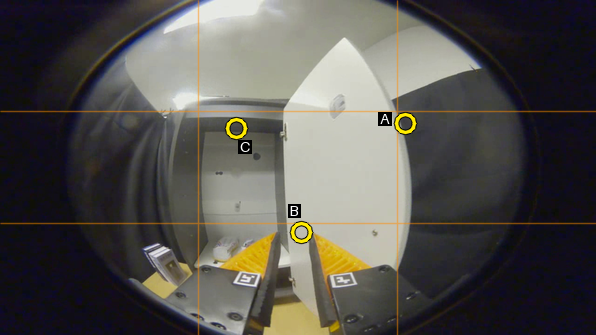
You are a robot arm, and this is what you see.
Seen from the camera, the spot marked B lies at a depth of thirty-six centimetres.
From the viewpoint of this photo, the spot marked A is seventy-nine centimetres away.
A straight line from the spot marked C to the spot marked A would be one hundred centimetres long.
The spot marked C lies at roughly fifty-nine centimetres from the camera.
